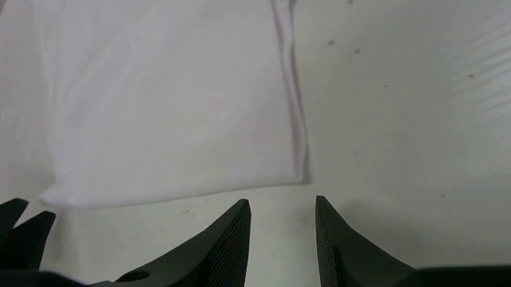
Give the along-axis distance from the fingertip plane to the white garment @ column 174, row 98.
11.3 cm or so.
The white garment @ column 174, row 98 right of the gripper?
nope
